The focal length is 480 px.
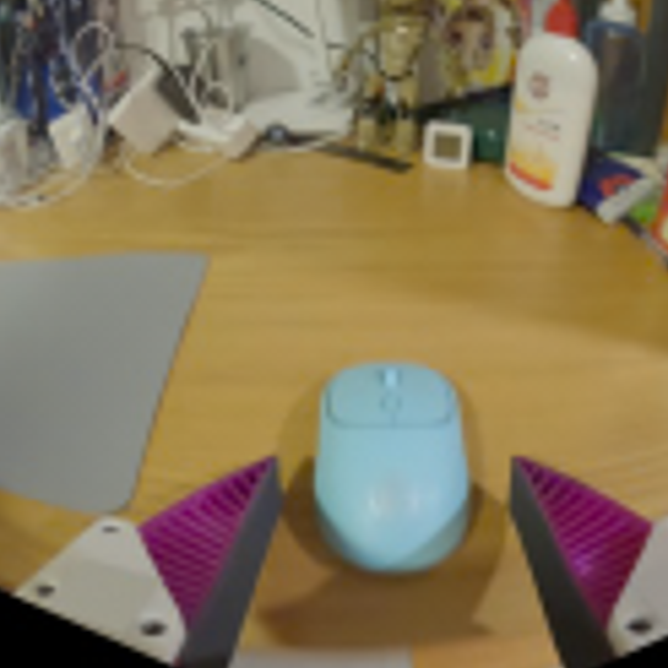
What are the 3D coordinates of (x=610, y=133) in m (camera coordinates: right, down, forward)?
(0.300, -0.215, 0.421)

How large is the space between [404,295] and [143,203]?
279 mm

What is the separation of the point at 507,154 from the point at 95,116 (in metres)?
0.514

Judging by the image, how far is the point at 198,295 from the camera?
12.40 inches

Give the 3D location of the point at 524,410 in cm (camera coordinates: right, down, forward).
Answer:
(9.7, 4.1, 23.0)

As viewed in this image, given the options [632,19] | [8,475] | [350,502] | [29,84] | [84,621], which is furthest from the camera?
[29,84]

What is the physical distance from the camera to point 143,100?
1.531 ft

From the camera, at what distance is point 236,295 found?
313 mm

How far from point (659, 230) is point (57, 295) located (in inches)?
18.94

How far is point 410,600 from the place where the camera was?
167 mm

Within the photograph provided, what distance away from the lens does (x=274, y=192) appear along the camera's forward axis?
1.367 feet

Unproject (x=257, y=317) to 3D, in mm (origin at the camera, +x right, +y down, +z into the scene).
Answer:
(-48, -10, 296)

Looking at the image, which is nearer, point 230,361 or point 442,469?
point 442,469

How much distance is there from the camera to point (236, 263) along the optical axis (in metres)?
0.341

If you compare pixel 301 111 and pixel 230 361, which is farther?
pixel 301 111

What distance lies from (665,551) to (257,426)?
192 mm

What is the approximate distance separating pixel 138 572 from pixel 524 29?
61.8 centimetres

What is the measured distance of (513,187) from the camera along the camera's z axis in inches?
15.88

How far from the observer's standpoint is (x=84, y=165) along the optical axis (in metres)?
0.502

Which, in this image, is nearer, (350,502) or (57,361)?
(350,502)

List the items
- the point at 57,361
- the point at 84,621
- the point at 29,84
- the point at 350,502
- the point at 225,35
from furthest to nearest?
1. the point at 29,84
2. the point at 225,35
3. the point at 57,361
4. the point at 350,502
5. the point at 84,621

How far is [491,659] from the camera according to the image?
14.3cm

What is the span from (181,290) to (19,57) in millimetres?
525
